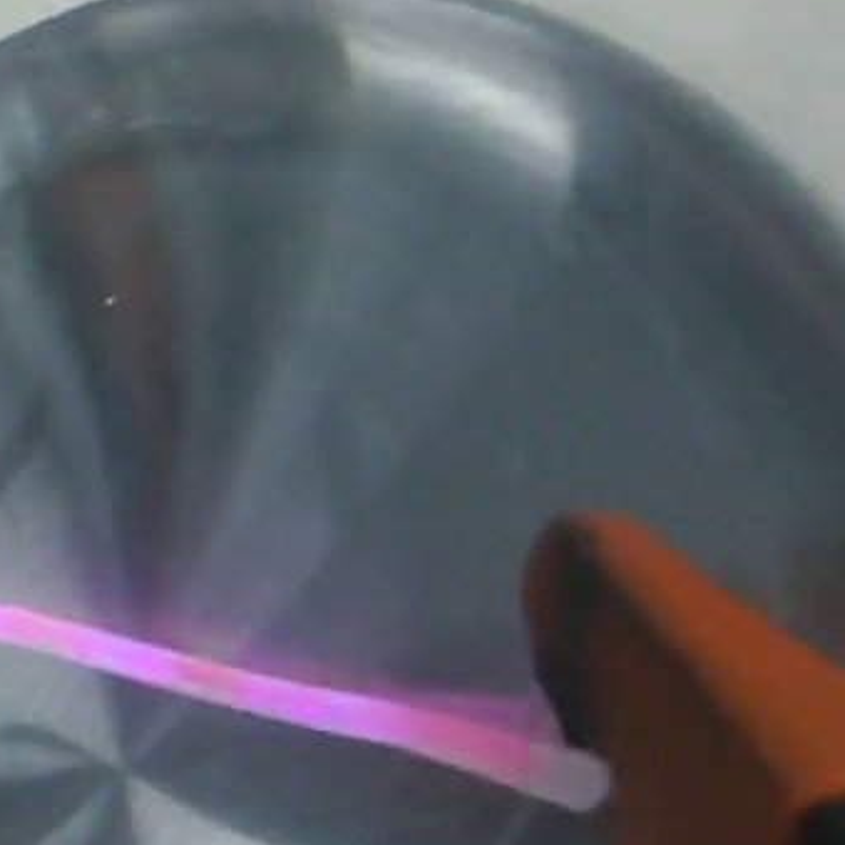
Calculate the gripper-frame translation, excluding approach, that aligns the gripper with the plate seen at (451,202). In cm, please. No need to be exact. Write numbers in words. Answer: Three centimetres to the right, then three centimetres up.
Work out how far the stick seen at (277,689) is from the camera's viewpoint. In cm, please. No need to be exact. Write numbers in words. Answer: Seventeen centimetres.
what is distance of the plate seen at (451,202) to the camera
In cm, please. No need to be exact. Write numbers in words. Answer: Seventeen centimetres.
